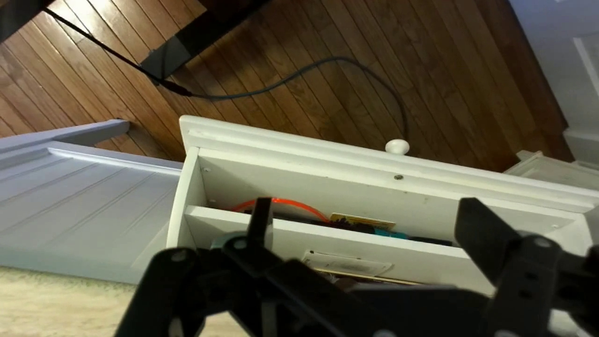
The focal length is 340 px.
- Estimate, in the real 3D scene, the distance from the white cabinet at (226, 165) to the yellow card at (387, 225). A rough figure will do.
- Approx. 23 centimetres
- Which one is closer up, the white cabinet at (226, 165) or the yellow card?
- The white cabinet
